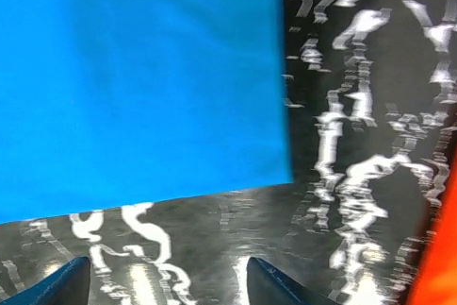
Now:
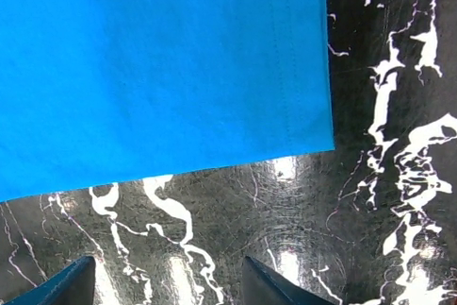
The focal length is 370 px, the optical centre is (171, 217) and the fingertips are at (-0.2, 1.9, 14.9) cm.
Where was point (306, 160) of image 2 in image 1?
[266, 190]
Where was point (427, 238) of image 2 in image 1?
[368, 254]
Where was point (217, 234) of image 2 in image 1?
[190, 254]
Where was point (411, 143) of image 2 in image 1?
[351, 177]
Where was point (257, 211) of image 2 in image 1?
[225, 233]
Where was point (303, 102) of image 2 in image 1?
[264, 143]
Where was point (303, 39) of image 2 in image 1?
[263, 93]
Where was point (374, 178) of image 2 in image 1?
[320, 205]
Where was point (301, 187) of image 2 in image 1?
[262, 213]
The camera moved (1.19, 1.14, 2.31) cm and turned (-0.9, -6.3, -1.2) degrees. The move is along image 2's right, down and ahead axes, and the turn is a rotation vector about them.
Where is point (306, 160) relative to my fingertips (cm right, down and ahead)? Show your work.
In image 1: (266, 190)
Lens distortion: small
Corrected for the turn = (266, 190) rotated by (0.9, 6.3, 1.2) degrees = (312, 186)
Shift in y = 186 - 160 = 26 px
Pixels from centre = 186 - 217 = -31 px
Depth = (focal length * move down - pixels from centre * move ahead) / shift = (370 * 1.14 - (-31) * 2.31) / 26 = (421.8 - (-71.61)) / 26 = 493.41 / 26 = 19.0 cm
Right of the camera = (x - centre x) * depth / focal length = (306 - 171) * 19.0 / 370 = 6.9 cm
Down from the camera = (y - centre y) * depth / focal length = (160 - 217) * 19.0 / 370 = -2.9 cm
Offset = (right, down, depth) - fingertips = (6.9, -2.9, 19.0) - (-0.2, 1.9, 14.9) = (7.1, -4.8, 4.1) cm
If I closed now, would that point be between the fingertips? no
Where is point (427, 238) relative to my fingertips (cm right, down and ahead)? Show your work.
In image 1: (368, 254)
Lens distortion: small
Corrected for the turn = (368, 254) rotated by (0.9, 6.3, 1.2) degrees = (422, 255)
Shift in y = 255 - 238 = 17 px
Pixels from centre = 255 - 217 = 38 px
Depth = (focal length * move down - pixels from centre * move ahead) / shift = (370 * 1.14 - 38 * 2.31) / 17 = (421.8 - 87.78) / 17 = 334.02 / 17 = 19.6 cm
Right of the camera = (x - centre x) * depth / focal length = (427 - 171) * 19.6 / 370 = 13.6 cm
Down from the camera = (y - centre y) * depth / focal length = (238 - 217) * 19.6 / 370 = 1.1 cm
Offset = (right, down, depth) - fingertips = (13.6, 1.1, 19.6) - (-0.2, 1.9, 14.9) = (13.8, -0.8, 4.7) cm
If I closed now, would that point be between the fingertips? no
